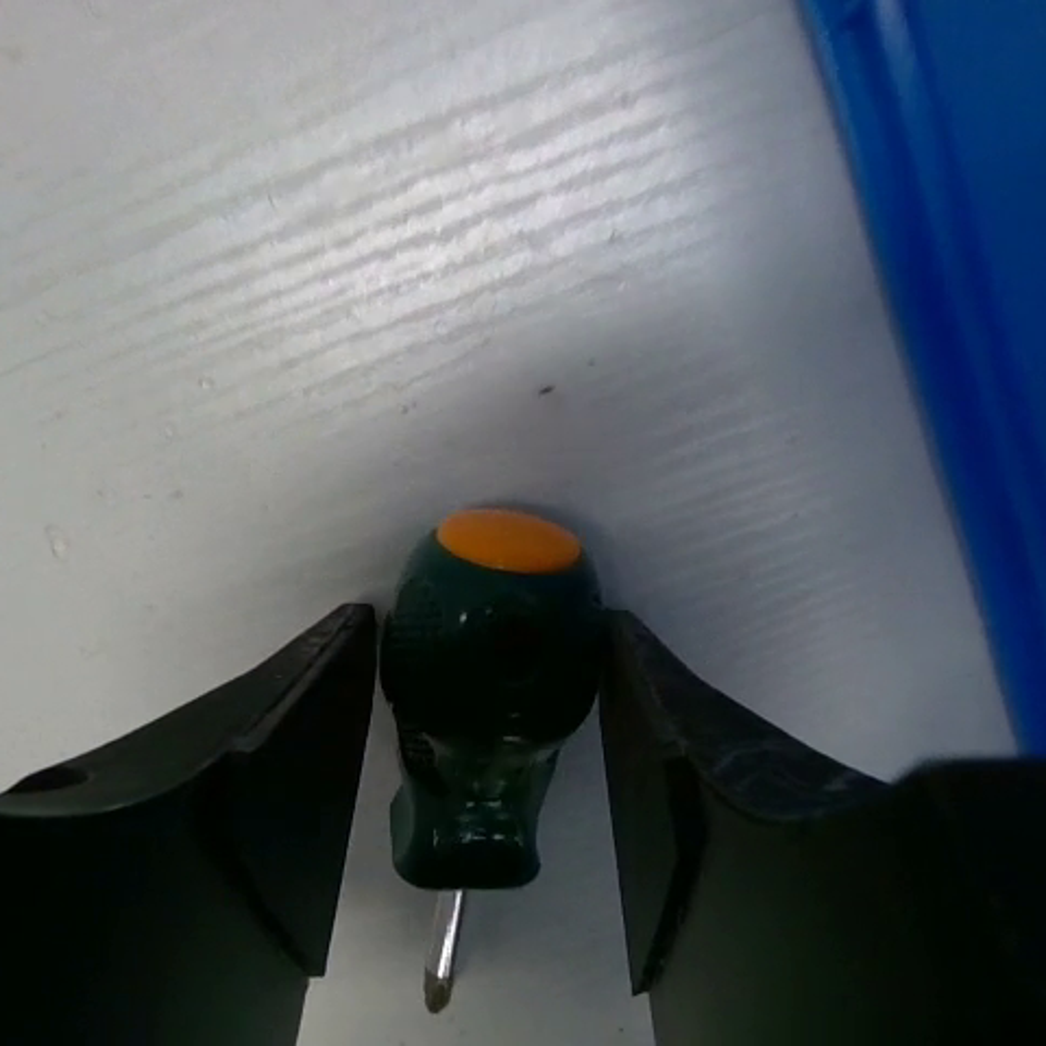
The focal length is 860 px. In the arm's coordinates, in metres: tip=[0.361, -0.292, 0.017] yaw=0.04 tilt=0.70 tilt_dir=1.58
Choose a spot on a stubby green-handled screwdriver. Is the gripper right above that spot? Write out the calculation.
Stubby green-handled screwdriver: pixel (497, 626)
Going straight down, the gripper lands at: (482, 627)
Error right in the image ≈ 0.003 m
Error up in the image ≈ 0.008 m
Image right, in the arm's axes = (cos(yaw), sin(yaw)) = (cos(0.04), sin(0.04)) = (0.999, 0.040)
Image up, in the arm's axes = (-sin(yaw), cos(yaw)) = (-0.040, 0.999)
Move = error right × image right + error up × image up = 0.003 × (0.999, 0.040) + 0.008 × (-0.040, 0.999) = (0.003, 0.008) m
New position = tip + move = (0.361, -0.292) + (0.003, 0.008) = (0.364, -0.284) m
Distance to move = √(0.003² + 0.008²) = 0.009 m
Lined up (within 0.02 m)? 0.009 < 0.02, so yes
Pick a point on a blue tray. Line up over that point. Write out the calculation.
Blue tray: pixel (1036, 142)
Going straight down, the gripper lands at: (482, 627)
Error right in the image ≈ 0.087 m
Error up in the image ≈ 0.080 m
Image right, in the arm's axes = (cos(yaw), sin(yaw)) = (cos(0.04), sin(0.04)) = (0.999, 0.040)
Image up, in the arm's axes = (-sin(yaw), cos(yaw)) = (-0.040, 0.999)
Move = error right × image right + error up × image up = 0.087 × (0.999, 0.040) + 0.080 × (-0.040, 0.999) = (0.084, 0.083) m
New position = tip + move = (0.361, -0.292) + (0.084, 0.083) = (0.445, -0.209) m
Distance to move = √(0.084² + 0.083²) = 0.118 m
Lined up before moving (within 0.02 m)? 0.118 ≥ 0.02, so no
